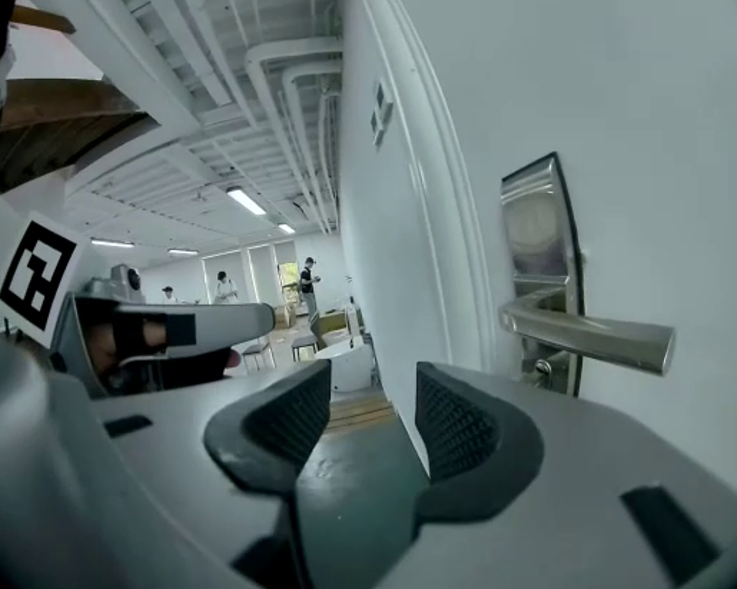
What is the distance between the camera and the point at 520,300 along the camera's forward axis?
18.0cm

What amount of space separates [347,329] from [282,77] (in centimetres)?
295.6

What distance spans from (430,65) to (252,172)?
291.8 centimetres

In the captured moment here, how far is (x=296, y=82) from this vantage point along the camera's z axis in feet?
3.019

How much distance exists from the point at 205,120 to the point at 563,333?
212.3cm

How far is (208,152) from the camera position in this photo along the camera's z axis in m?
1.717

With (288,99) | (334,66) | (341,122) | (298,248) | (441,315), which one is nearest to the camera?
(441,315)

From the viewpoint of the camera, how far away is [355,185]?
124.0 centimetres

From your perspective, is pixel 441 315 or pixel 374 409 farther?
pixel 374 409

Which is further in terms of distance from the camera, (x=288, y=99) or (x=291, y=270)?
(x=291, y=270)

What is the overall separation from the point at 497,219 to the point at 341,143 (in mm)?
1768

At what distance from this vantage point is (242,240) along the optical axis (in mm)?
3892

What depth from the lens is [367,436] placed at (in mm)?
1422

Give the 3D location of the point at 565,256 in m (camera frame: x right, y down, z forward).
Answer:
(0.148, -0.023, 0.126)

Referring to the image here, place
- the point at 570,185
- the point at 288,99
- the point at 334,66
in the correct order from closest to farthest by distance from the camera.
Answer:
the point at 570,185
the point at 334,66
the point at 288,99

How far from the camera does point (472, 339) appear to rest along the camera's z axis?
302 mm

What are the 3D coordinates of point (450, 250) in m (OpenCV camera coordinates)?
(0.121, -0.063, 0.304)

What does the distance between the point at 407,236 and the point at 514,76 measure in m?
0.412

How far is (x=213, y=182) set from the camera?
2.164m

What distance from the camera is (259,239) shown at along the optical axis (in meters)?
3.977

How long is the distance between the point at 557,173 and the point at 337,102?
1808mm

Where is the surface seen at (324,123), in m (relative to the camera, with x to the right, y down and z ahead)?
(-0.352, -1.282, 1.324)

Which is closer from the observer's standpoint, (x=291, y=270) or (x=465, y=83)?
(x=465, y=83)
